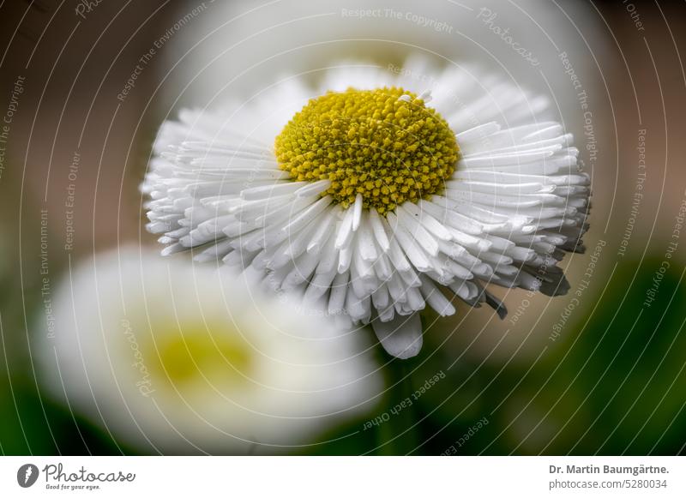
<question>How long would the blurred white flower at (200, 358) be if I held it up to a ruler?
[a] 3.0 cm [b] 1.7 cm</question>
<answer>[a]</answer>
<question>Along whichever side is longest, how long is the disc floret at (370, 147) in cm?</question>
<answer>1.4 cm</answer>
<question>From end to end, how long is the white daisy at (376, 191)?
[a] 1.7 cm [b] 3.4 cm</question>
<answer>[b]</answer>
